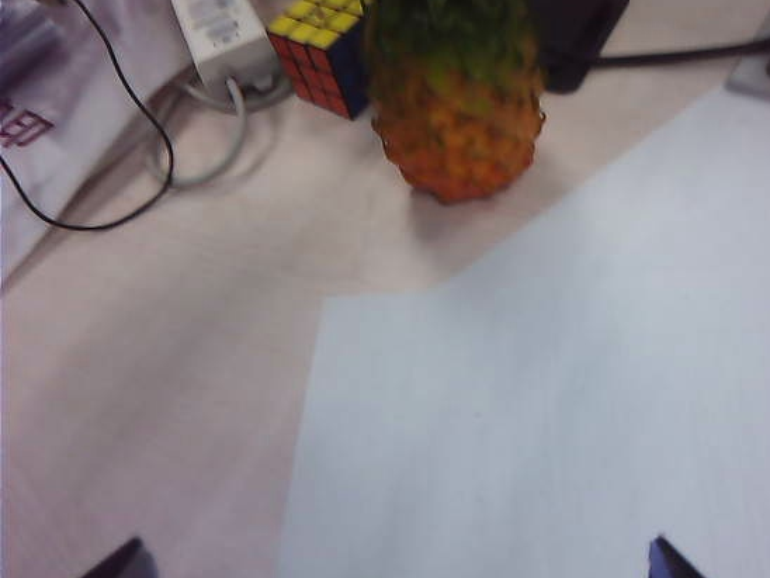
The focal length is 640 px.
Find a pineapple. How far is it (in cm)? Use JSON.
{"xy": [451, 45], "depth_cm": 30.5}
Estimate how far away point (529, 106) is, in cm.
35.0
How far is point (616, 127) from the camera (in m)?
0.41
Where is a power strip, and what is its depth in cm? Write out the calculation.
Position in the image: (222, 31)
Endpoints: (184, 36), (252, 9)
Apparent span = √((252 − 184)² + (36 − 9)²) = 73 px
Actual span ≈ 5.3 cm
Distance from the camera = focal length × actual span ÷ apparent span = 640 × 5.3 ÷ 73 = 46.5 cm
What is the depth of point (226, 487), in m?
0.33
